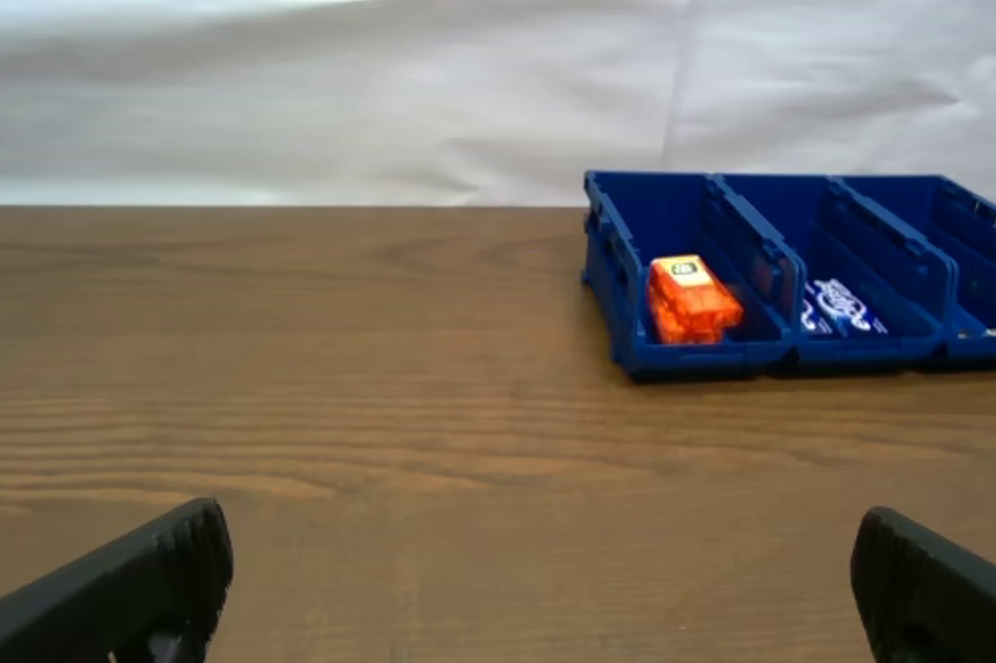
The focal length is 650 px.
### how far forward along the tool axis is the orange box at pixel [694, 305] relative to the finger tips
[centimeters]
Ignoring sideways offset, the orange box at pixel [694, 305] is ahead of the fingertips along the approach axis by 29.1 cm.

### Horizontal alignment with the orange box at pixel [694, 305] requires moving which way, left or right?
The side of the gripper that the orange box at pixel [694, 305] is on is the right.

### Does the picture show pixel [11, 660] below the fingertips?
Yes.

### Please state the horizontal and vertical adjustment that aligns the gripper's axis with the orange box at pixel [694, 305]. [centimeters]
Aligning the claw with the orange box at pixel [694, 305] in the tool frame takes 8.3 cm right and 10.3 cm down.

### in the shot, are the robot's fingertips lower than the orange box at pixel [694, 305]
Yes.

